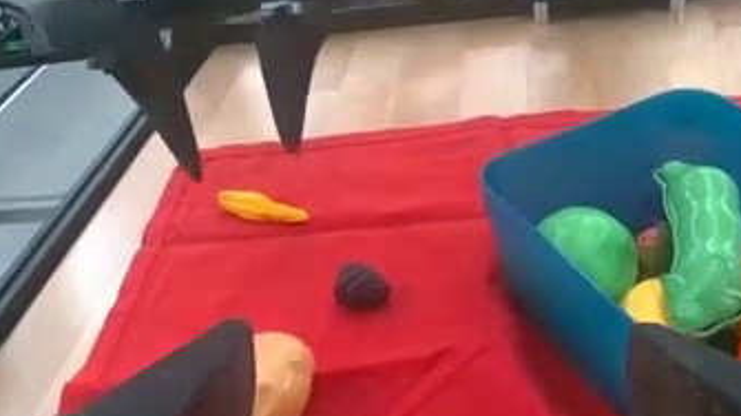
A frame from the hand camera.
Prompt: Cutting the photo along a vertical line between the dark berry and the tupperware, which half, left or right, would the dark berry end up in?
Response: left

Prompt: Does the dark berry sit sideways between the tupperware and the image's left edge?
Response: yes

